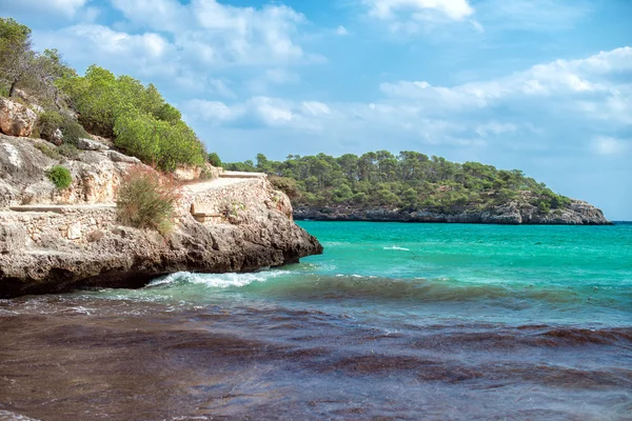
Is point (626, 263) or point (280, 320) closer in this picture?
point (280, 320)

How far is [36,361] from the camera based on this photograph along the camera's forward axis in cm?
774

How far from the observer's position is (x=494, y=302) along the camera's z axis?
571 inches

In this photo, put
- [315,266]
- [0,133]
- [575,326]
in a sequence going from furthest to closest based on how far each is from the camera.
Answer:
[315,266], [0,133], [575,326]

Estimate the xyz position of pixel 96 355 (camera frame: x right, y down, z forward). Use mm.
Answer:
(-3255, 2147, 8188)

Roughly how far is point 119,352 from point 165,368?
1.17 metres

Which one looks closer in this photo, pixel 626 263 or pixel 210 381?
pixel 210 381

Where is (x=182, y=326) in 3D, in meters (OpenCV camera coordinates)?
(-2.49, 2.18, 10.34)

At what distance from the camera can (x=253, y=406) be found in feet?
20.5

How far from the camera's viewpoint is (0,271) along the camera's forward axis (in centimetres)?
1167

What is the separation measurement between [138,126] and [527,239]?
38.6 metres

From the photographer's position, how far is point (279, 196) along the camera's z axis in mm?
26188

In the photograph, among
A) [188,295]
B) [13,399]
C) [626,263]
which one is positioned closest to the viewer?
[13,399]

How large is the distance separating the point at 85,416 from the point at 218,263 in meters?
12.1

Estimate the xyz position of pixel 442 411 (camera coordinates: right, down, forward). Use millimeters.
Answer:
(1456, 2301, 6336)

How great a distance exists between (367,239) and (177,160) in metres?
24.1

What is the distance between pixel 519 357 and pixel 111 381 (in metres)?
6.20

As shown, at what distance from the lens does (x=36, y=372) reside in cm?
727

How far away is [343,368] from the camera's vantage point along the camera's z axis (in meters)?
7.96

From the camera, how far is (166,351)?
8570mm

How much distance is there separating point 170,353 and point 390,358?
133 inches

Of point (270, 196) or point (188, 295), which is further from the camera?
point (270, 196)

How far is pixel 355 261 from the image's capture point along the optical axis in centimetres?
2564
